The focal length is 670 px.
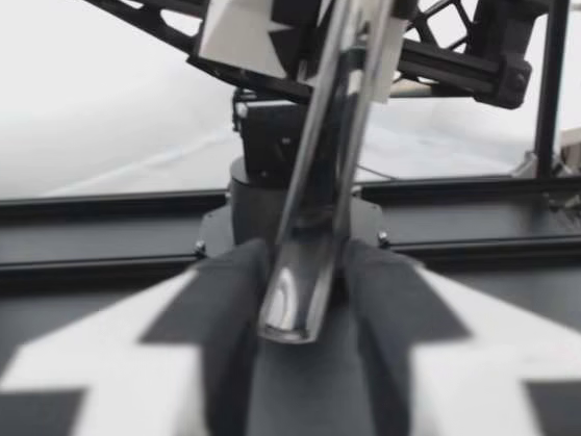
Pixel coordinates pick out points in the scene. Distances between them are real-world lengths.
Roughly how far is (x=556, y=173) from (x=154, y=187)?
540 mm

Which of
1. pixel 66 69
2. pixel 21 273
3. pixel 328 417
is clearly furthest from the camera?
pixel 66 69

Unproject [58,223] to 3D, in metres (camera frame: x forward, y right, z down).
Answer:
(0.840, -0.288, 0.007)

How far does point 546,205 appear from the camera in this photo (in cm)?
78.9

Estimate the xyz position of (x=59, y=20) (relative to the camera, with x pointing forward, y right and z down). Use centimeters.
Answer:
(91.5, -31.2, -26.8)

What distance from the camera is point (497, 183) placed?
818 mm

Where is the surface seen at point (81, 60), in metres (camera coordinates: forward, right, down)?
(0.947, -0.292, -0.221)

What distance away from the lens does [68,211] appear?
859 millimetres

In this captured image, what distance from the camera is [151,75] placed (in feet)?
3.271

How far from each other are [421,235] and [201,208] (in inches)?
11.11

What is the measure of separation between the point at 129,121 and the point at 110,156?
61mm

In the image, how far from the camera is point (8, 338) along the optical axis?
0.615 m

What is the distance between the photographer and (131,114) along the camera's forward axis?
1.007 metres

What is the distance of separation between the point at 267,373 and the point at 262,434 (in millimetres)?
70

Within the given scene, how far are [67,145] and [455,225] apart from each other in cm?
57.4

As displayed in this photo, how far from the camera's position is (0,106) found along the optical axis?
93.5 centimetres

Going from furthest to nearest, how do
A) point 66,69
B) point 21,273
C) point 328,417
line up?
1. point 66,69
2. point 21,273
3. point 328,417

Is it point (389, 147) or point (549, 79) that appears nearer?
point (549, 79)

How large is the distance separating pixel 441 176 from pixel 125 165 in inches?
18.78

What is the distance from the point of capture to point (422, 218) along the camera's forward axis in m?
0.781

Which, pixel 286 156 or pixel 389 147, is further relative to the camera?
pixel 389 147

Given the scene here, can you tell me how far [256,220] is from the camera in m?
0.656
